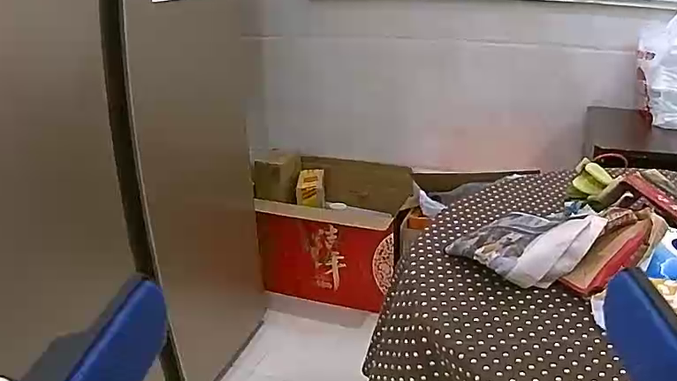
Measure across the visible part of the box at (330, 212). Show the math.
Real size ~ 44.8 cm
Opposite edges: (313, 299), (341, 158)
Size in pixels = sqrt((341 - 313)**2 + (299 - 158)**2) = 144 px
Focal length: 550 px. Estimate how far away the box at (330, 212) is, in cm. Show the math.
Distance = focal length * real size / size in pixels = 550 * 44.8 / 144 = 171.1 cm
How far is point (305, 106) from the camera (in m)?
1.699
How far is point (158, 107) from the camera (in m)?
0.992
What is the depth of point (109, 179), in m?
0.872
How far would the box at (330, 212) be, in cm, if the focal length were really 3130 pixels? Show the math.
Distance = focal length * real size / size in pixels = 3130 * 44.8 / 144 = 973.8 cm
